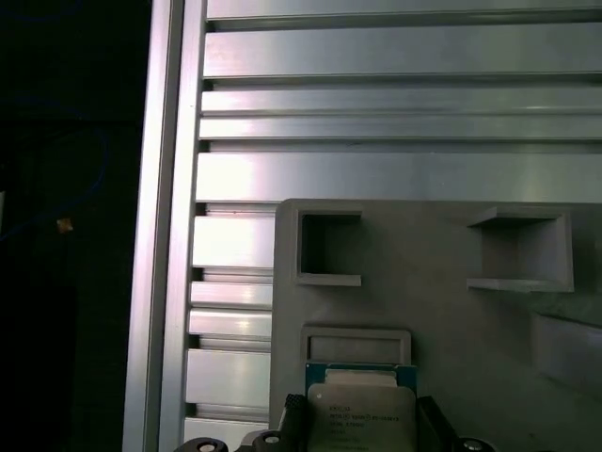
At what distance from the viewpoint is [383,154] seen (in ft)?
0.716

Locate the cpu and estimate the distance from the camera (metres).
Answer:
(362,412), 0.125 metres

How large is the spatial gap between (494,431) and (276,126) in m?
0.208

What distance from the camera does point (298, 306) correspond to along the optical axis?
209 millimetres

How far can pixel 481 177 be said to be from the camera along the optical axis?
8.33 inches

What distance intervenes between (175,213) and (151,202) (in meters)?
0.015

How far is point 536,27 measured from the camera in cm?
21.7

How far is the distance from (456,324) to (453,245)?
0.140 ft

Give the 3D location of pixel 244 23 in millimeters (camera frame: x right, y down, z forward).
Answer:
(-37, -133, 236)

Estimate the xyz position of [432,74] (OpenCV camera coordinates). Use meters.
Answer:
(0.077, -0.093, 0.220)

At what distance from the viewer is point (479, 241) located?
0.203 metres

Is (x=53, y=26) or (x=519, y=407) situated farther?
(x=53, y=26)

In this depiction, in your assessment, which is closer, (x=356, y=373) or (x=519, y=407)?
(x=356, y=373)

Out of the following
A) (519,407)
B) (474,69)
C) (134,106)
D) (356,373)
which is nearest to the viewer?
(356,373)

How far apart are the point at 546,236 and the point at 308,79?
156mm

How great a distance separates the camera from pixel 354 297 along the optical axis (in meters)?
0.206

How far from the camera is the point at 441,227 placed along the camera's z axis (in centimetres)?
20.6

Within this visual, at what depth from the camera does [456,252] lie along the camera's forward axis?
20.3 centimetres
